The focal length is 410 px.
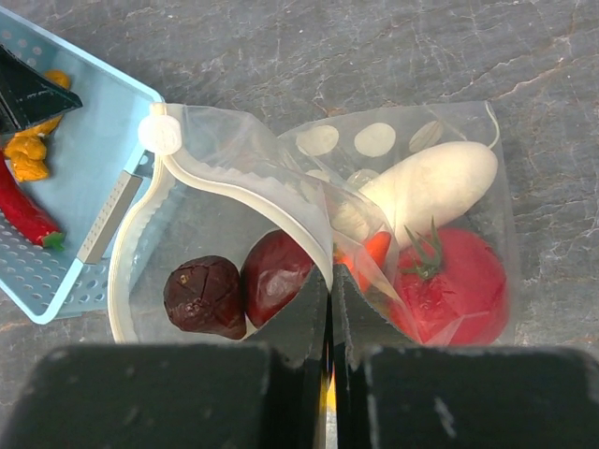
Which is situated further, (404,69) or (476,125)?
(404,69)

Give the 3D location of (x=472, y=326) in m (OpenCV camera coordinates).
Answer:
(0.103, 0.061, 0.231)

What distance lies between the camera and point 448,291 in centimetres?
23.1

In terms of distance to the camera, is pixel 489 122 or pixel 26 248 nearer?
pixel 489 122

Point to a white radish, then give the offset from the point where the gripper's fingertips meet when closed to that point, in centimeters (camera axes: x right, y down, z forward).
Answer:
(430, 182), offset (7.3, -4.4, 10.5)

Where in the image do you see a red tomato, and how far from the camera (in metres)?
(460, 290), 0.232 metres

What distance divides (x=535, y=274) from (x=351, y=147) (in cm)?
17.2

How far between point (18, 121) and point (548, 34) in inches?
17.30

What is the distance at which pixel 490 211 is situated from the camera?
0.28 metres

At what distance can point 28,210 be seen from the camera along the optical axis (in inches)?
17.93

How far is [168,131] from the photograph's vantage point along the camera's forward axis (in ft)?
0.55

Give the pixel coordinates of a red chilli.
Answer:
[15,196]

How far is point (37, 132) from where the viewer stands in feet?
1.59

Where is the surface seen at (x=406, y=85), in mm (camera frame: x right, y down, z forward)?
(88, -114, 326)

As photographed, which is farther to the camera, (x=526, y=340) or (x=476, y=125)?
(x=476, y=125)

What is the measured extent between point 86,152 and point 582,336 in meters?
0.50

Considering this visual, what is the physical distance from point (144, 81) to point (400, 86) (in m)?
0.28

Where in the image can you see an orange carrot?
[372, 255]

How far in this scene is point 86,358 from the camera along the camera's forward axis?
1.39 inches

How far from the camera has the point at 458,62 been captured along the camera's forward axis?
0.31m

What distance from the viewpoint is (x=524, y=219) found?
0.912 ft
